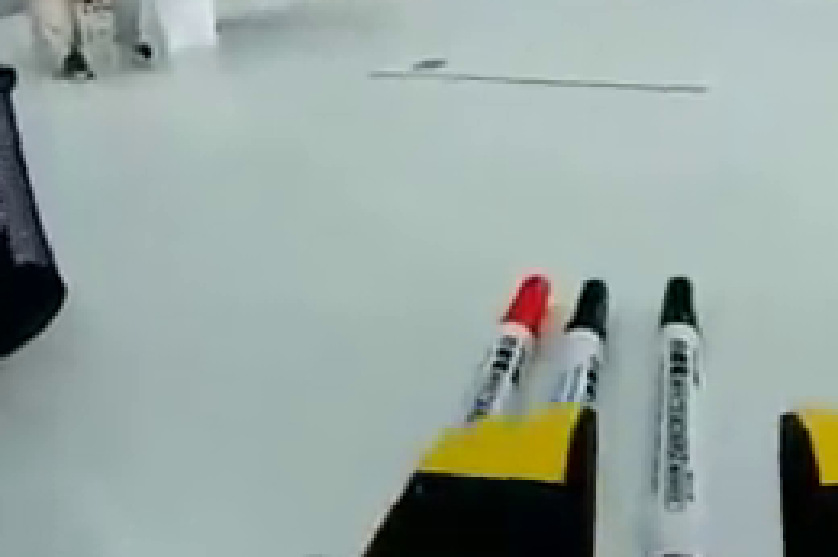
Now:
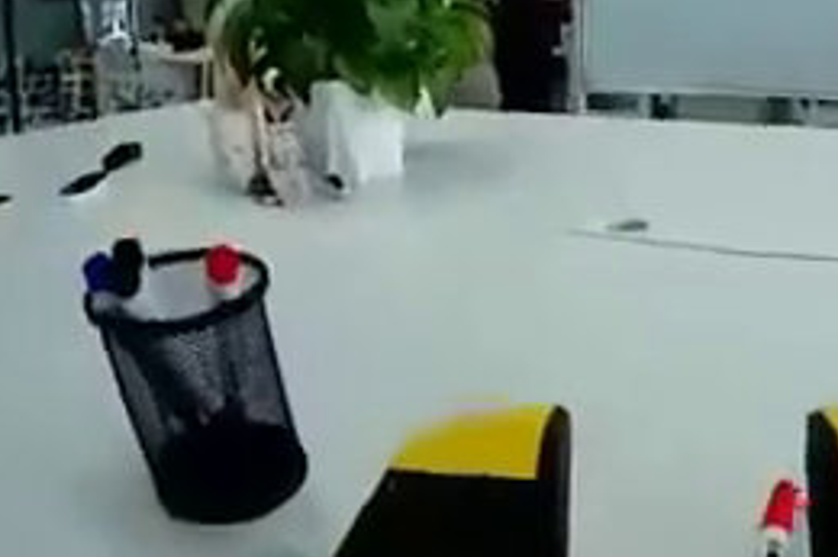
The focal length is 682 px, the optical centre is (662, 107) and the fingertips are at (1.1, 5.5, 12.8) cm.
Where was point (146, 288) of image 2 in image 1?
out of view
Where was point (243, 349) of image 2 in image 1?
out of view
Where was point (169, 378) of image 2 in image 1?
out of view
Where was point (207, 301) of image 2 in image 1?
out of view
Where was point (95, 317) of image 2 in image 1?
out of view
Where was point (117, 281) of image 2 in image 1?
out of view
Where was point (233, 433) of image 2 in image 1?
[3, 277]
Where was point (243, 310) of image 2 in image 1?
out of view
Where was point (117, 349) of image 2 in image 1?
out of view
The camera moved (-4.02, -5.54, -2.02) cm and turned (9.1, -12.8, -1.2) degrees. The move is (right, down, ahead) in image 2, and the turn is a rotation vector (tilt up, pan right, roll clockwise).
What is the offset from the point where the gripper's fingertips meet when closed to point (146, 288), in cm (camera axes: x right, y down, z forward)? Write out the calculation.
In image 1: out of view, so can't triangulate
Depth ≈ 19.0 cm
Right of the camera ≈ -18.9 cm
Down from the camera ≈ 6.6 cm
Offset = (right, down, depth) - fingertips = (-18.9, 6.6, 19.0) - (1.1, 5.5, 12.8) = (-20.0, 1.1, 6.2) cm
Between the fingers? no
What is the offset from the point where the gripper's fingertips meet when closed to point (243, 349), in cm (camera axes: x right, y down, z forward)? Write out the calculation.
In image 1: out of view, so can't triangulate
Depth ≈ 22.1 cm
Right of the camera ≈ -16.7 cm
Down from the camera ≈ 9.6 cm
Offset = (right, down, depth) - fingertips = (-16.7, 9.6, 22.1) - (1.1, 5.5, 12.8) = (-17.8, 4.1, 9.3) cm
Between the fingers? no
